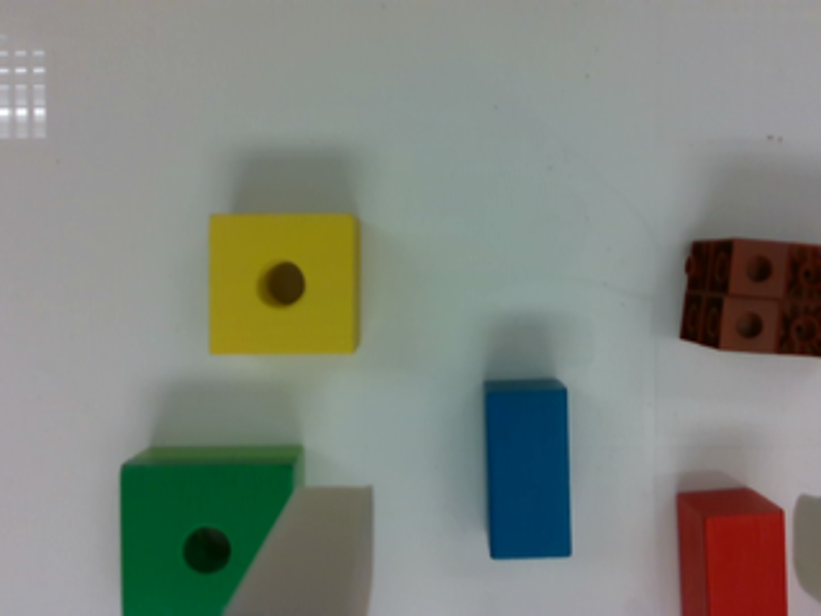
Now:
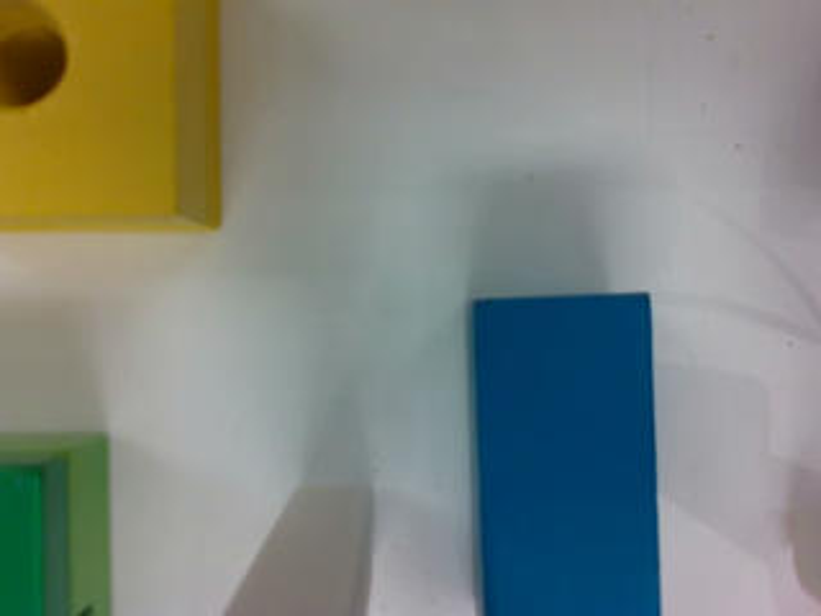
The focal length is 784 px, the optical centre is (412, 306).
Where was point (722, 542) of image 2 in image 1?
[612, 503]
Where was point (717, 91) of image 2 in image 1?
[609, 276]
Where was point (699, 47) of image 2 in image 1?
[600, 254]
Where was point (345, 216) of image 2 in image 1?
[421, 339]
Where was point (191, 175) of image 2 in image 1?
[354, 331]
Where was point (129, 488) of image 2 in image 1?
[314, 474]
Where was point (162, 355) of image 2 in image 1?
[330, 408]
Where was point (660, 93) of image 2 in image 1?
[581, 277]
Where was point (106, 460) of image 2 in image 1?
[304, 460]
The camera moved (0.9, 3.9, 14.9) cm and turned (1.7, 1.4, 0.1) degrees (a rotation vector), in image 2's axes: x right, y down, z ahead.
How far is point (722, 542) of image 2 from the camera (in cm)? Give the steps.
In image 1: (612, 503)
Lens distortion: small
Corrected for the turn = (612, 503) rotated by (-1.7, -1.4, -0.1) degrees = (594, 526)
Parallax in x = 594 - 722 = -128 px
Pixels from centre = 594 - 412 = 182 px
Depth = (focal length * move right - pixels from centre * move ahead) / parallax = (784 * 0.9 - 182 * 14.9) / (-128) = (705.6 - 2711.8) / (-128) = -2006.2 / (-128) = 15.7 cm
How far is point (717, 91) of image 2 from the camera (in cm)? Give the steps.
In image 1: (609, 276)
Lens distortion: small
Corrected for the turn = (609, 276) rotated by (-1.7, -1.4, -0.1) degrees = (589, 299)
Parallax in y = 299 - 91 = 208 px
Pixels from centre = 299 - 306 = -7 px
Depth = (focal length * move down - pixels from centre * move ahead) / parallax = (784 * 3.9 - (-7) * 14.9) / 208 = (3057.6 - (-104.3)) / 208 = 3161.9 / 208 = 15.2 cm
